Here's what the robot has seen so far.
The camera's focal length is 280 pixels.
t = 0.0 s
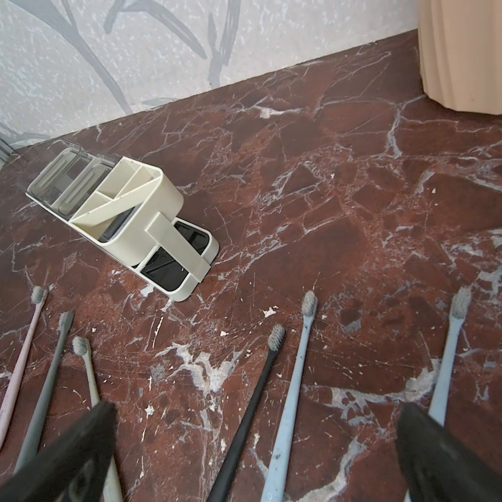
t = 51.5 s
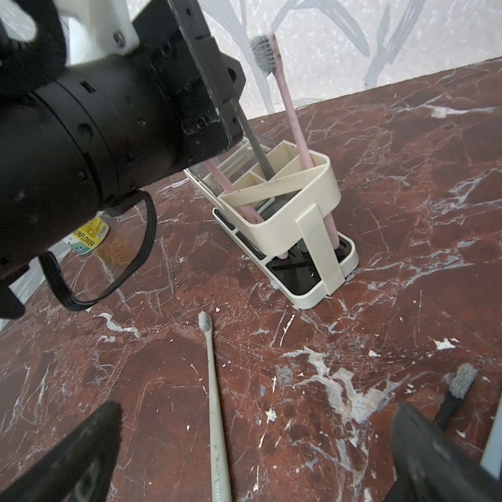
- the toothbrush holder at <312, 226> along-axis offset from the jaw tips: 14 cm
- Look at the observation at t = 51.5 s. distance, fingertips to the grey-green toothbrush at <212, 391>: 18 cm
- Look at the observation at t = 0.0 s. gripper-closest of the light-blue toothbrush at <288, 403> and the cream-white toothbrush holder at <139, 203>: the light-blue toothbrush
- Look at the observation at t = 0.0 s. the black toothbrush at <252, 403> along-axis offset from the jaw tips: 10 cm
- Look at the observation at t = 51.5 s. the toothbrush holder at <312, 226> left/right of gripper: right
